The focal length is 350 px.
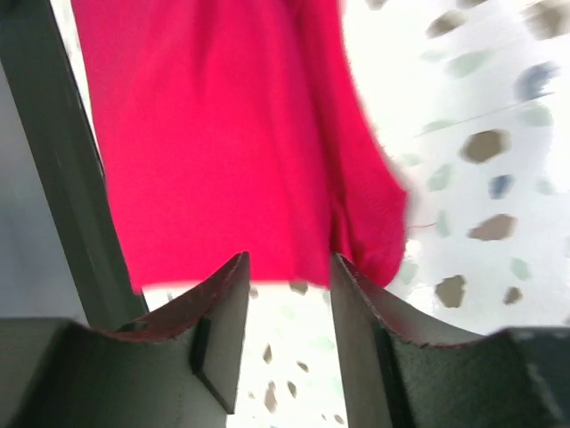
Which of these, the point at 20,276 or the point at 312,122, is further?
the point at 20,276

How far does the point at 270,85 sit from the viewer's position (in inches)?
7.27

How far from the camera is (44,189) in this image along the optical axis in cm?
38.3

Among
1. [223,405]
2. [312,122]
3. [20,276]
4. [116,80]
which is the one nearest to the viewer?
[223,405]

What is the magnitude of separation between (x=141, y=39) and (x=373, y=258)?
0.672ft

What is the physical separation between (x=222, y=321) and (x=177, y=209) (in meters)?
0.169

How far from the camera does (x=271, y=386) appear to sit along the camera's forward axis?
0.275m

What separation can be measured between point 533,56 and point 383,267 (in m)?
0.122

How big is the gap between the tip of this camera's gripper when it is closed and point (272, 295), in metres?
0.113

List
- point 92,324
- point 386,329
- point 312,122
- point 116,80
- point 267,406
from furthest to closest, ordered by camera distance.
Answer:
point 92,324
point 267,406
point 116,80
point 312,122
point 386,329

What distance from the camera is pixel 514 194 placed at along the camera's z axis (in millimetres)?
164

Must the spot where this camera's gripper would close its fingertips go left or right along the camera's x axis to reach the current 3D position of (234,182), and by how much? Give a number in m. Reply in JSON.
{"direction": "left", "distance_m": 0.034}

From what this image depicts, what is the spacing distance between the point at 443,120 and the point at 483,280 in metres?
0.084

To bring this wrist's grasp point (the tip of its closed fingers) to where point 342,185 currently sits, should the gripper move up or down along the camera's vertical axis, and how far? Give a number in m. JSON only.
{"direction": "up", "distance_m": 0.037}

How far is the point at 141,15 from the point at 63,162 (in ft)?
0.655

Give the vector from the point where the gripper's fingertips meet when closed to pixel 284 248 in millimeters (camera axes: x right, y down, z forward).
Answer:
(-3, 0, 63)

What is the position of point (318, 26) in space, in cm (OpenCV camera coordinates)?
(1.4, -10.6, 19.1)

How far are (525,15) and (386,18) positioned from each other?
0.200 feet

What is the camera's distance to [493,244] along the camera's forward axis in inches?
6.82

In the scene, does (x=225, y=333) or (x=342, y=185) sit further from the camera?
(x=342, y=185)

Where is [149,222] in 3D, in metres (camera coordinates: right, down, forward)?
(-0.105, 0.002, 0.256)

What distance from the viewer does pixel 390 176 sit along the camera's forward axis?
7.37 inches

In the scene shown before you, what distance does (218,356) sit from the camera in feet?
0.278

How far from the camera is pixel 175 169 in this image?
0.764ft

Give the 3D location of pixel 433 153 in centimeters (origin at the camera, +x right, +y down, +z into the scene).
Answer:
(7.2, -3.4, 17.9)

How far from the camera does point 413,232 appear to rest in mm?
193

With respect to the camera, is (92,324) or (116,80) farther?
(92,324)
